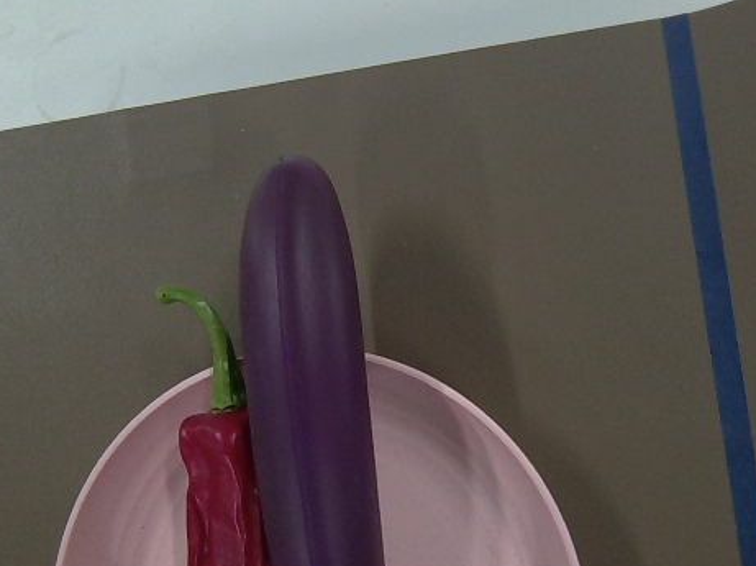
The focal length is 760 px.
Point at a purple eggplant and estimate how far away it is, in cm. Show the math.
Position in the image: (299, 296)
Endpoints: (254, 449), (371, 437)
Span in pixels = sqrt((371 - 254)**2 + (449 - 437)**2) = 118 px
Real span ~ 3.9 cm
Depth = focal length * real span / span in pixels = 760 * 3.9 / 118 = 25.1 cm
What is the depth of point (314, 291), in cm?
24.5
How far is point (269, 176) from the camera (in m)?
0.27
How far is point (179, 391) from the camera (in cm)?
29.0
